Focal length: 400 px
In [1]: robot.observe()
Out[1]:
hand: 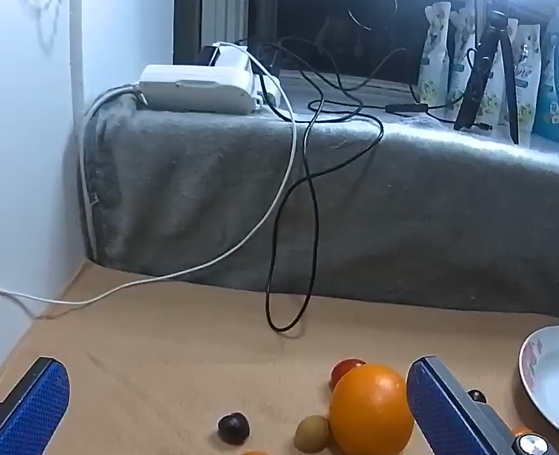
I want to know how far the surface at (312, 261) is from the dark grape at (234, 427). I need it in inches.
8.3 inches

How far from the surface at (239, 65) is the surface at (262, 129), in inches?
3.4 inches

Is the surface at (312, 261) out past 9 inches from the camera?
yes

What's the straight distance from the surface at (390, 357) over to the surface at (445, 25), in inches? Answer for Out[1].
24.7 inches

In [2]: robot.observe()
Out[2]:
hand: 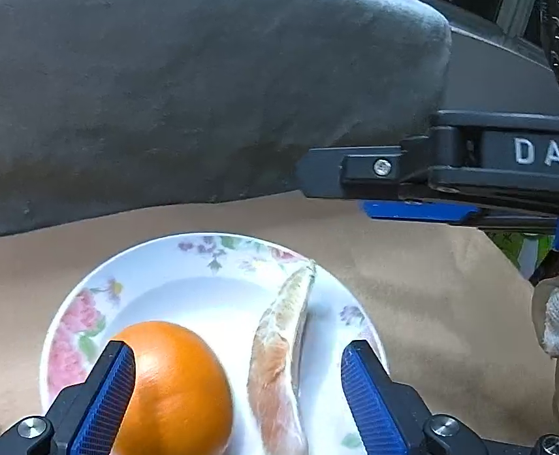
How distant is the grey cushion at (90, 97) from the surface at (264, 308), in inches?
6.7 inches

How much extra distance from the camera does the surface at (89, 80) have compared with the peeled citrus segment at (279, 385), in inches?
1.5 inches

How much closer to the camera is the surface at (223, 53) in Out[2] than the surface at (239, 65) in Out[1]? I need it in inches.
6.2 inches

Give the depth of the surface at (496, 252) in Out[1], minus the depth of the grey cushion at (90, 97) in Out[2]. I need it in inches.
7.2 inches

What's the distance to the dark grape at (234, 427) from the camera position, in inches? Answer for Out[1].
10.4 inches

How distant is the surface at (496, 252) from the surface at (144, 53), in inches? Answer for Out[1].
21.0 inches

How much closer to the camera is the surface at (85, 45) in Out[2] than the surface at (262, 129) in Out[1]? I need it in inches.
7.2 inches

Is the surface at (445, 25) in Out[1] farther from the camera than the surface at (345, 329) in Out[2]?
yes

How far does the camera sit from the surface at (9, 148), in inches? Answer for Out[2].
8.3 inches

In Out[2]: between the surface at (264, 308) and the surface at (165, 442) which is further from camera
the surface at (264, 308)

